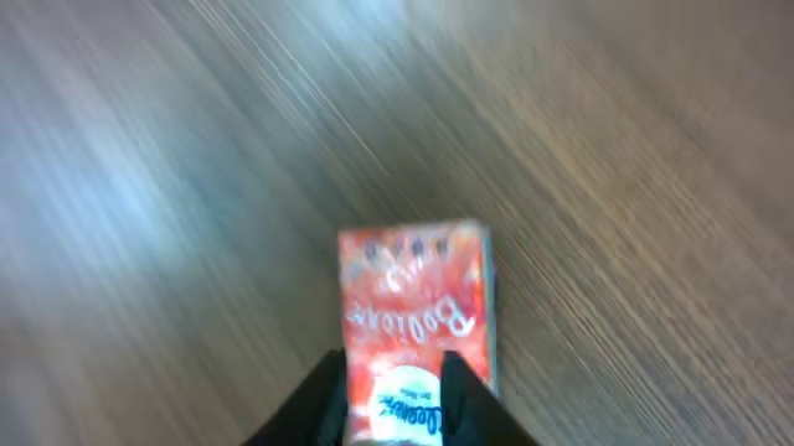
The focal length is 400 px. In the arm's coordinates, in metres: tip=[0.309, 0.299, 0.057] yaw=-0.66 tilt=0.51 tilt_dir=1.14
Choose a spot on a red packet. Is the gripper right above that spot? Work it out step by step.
Red packet: pixel (417, 268)
Going straight down, the gripper lands at: (406, 337)
Error right in the picture: about 0.003 m
Error up in the picture: about 0.022 m
Picture right, in the arm's axes = (cos(yaw), sin(yaw)) = (cos(-0.66), sin(-0.66)) = (0.790, -0.613)
Picture up, in the arm's axes = (-sin(yaw), cos(yaw)) = (0.613, 0.790)
Move = error right * picture right + error up * picture up = 0.003 * (0.790, -0.613) + 0.022 * (0.613, 0.790) = (0.016, 0.016) m
New position = tip + move = (0.309, 0.299) + (0.016, 0.016) = (0.325, 0.315) m
Length of the move = sqrt(0.016^2 + 0.016^2) = 0.023 m
Lined up (within 0.02 m)? 0.023 >= 0.02, so no
